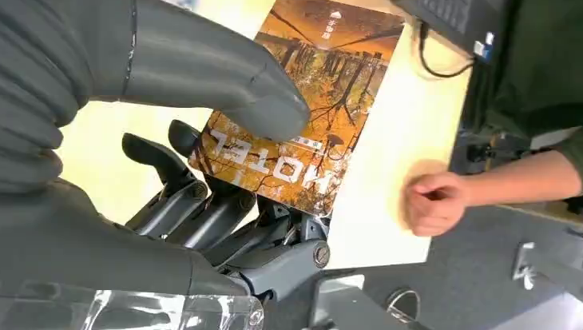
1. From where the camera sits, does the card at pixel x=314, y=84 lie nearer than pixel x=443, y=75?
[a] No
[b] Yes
b
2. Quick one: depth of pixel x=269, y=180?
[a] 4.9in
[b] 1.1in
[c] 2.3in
a
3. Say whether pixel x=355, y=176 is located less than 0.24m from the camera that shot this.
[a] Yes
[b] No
b
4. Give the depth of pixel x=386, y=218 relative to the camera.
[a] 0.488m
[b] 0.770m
a
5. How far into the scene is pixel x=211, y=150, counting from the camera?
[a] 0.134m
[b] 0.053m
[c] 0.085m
a
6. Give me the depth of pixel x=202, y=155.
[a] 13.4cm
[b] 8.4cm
a
